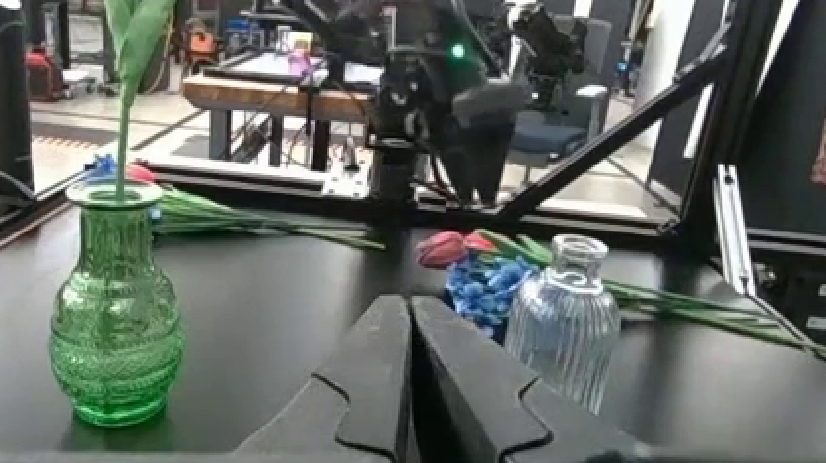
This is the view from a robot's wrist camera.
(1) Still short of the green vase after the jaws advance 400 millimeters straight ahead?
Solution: Nope.
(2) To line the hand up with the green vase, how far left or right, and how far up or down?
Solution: 140 millimeters to the left and 127 millimeters down in the end effector's frame.
